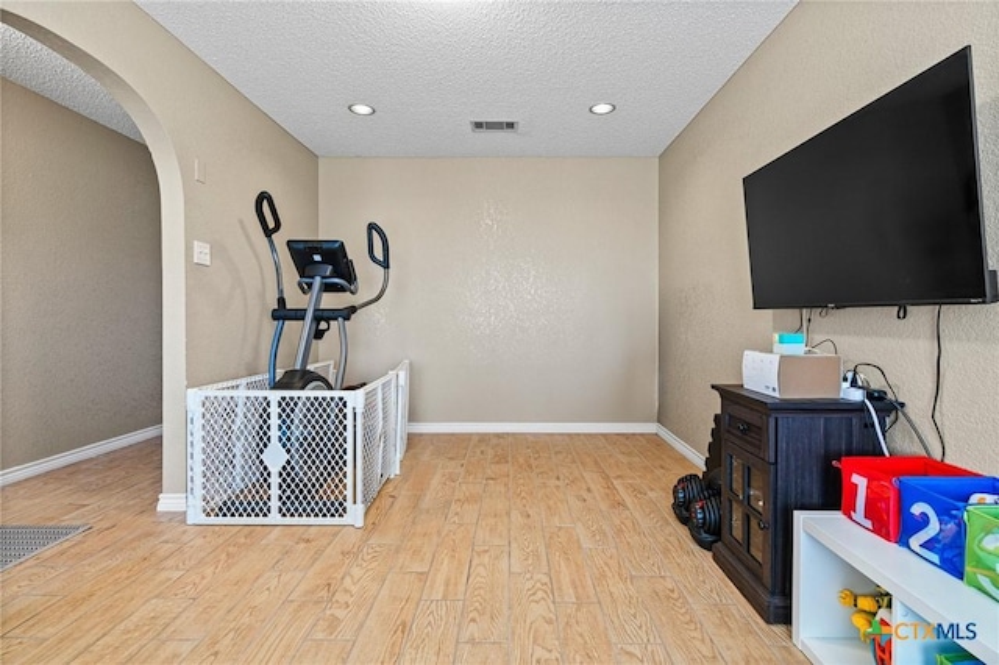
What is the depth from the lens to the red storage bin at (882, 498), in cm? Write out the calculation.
Opposite edges: (840, 476), (982, 476)
Real size across the line of sight ≈ 40.2 cm
Size in pixels = 982 − 840 = 142 px
Focal length ≈ 490 px
Depth = focal length × real size / size in pixels = 490 × 40.2 / 142 = 138.7 cm
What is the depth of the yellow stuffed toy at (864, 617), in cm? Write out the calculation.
Opposite edges: (838, 600), (891, 600)
Real size across the line of sight ≈ 14.4 cm
Size in pixels = 891 − 838 = 53 px
Depth = focal length × real size / size in pixels = 490 × 14.4 / 53 = 133.1 cm
